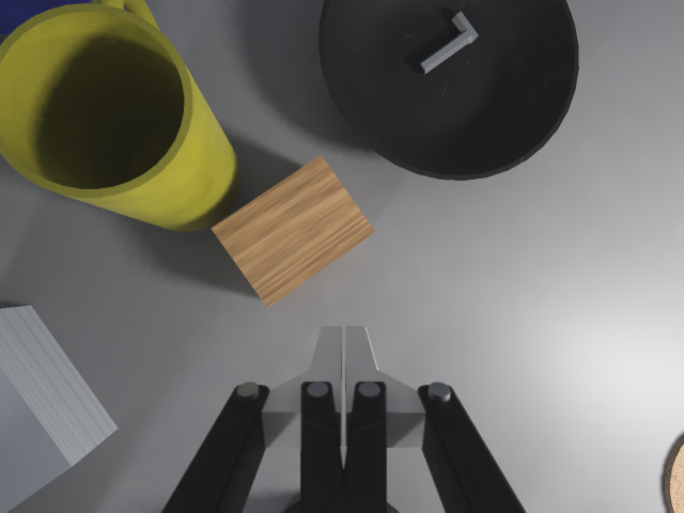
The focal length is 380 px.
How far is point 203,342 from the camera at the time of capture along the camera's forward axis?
23.2 cm

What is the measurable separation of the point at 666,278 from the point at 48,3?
0.429 metres

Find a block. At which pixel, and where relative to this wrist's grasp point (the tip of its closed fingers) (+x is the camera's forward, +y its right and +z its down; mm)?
(293, 231), offset (89, -26, -38)

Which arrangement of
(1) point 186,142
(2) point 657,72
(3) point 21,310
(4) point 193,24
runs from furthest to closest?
(2) point 657,72 > (4) point 193,24 > (3) point 21,310 > (1) point 186,142

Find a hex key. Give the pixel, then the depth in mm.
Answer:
[450,46], 245 mm

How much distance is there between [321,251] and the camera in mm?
203

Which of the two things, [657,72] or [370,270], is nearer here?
[370,270]

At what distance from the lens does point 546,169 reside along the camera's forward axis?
10.21 inches

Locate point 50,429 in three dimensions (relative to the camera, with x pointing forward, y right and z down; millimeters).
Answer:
(182, -140, 83)

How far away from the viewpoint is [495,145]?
0.789ft

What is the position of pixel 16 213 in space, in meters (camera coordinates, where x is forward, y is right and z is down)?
(0.225, -0.193, -0.026)

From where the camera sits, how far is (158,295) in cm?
23.1

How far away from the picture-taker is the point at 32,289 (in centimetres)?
22.4

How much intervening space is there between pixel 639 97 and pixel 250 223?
0.284 m

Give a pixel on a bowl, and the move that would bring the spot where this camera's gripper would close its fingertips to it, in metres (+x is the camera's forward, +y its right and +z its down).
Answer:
(462, 94), offset (0.139, 0.079, -0.132)

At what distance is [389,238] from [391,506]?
0.551ft

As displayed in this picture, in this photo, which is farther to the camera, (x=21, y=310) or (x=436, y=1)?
(x=436, y=1)

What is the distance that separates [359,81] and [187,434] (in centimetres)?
24.1

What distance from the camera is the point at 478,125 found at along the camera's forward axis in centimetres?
25.1

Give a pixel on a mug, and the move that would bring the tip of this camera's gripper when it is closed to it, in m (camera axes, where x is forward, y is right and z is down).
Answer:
(113, 117), offset (0.082, -0.117, -0.096)

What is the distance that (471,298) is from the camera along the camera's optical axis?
250 millimetres
